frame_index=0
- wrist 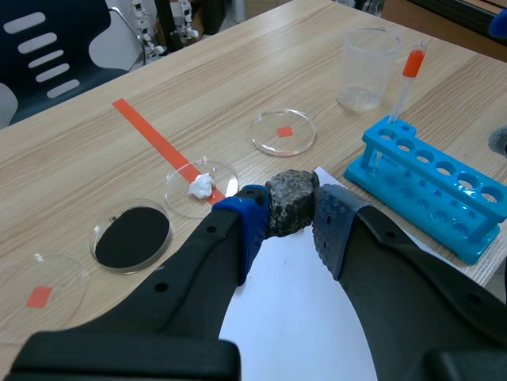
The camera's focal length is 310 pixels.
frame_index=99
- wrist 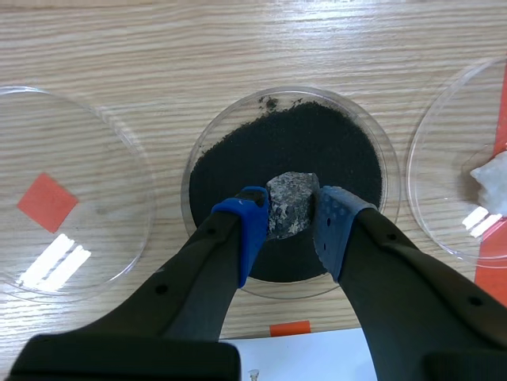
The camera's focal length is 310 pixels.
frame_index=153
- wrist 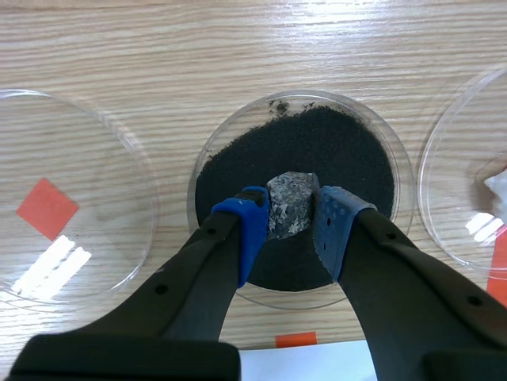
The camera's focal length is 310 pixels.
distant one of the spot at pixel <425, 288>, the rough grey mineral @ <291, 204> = the rough grey mineral @ <291, 204>
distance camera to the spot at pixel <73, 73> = 12.2 centimeters
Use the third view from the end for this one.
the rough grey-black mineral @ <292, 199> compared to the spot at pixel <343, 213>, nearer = the spot at pixel <343, 213>
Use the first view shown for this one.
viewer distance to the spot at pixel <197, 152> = 42.5 centimeters
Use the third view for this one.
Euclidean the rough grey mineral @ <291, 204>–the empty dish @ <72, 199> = 9.7 centimeters
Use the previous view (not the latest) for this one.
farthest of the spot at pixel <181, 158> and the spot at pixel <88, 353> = the spot at pixel <181, 158>
